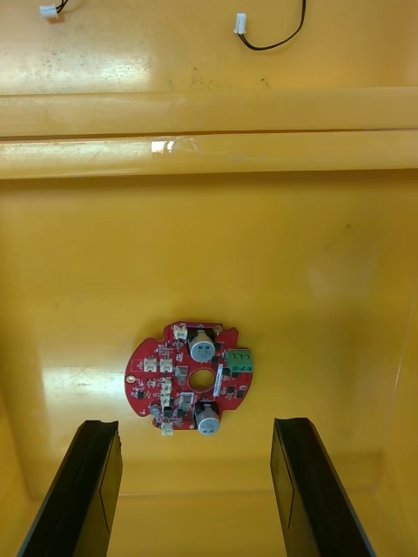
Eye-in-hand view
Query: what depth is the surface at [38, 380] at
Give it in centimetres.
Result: Approximately 25.3 centimetres.
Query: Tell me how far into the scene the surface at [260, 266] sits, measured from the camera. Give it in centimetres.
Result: Approximately 22.4 centimetres.
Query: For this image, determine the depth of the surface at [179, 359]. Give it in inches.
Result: Approximately 9.1 inches.
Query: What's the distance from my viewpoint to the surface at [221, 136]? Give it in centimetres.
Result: Approximately 13.8 centimetres.
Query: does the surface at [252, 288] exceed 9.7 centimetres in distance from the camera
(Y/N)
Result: Y.
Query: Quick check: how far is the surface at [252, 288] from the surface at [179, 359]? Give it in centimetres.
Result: Approximately 6.8 centimetres.
